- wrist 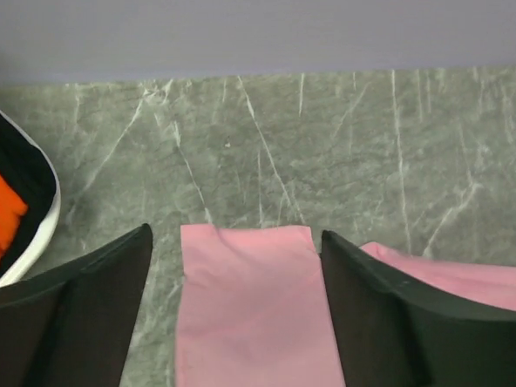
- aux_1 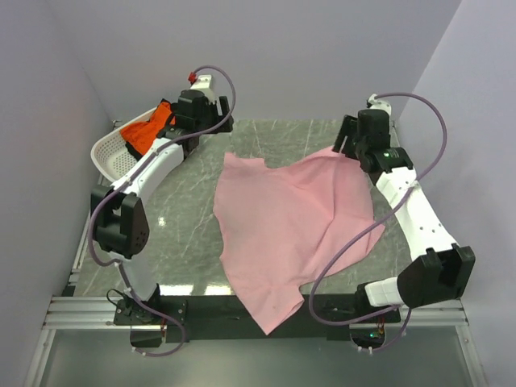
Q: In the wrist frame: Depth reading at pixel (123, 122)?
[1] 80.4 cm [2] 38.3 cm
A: 2
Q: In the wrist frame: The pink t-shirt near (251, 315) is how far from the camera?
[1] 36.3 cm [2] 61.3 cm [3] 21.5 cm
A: 1
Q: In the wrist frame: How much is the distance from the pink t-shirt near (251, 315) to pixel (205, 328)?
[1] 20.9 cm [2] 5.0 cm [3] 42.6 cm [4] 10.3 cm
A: 2
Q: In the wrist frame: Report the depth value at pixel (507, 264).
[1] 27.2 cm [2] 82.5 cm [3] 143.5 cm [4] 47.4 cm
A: 4
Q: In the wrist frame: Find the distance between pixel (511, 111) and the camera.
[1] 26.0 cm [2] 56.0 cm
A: 2
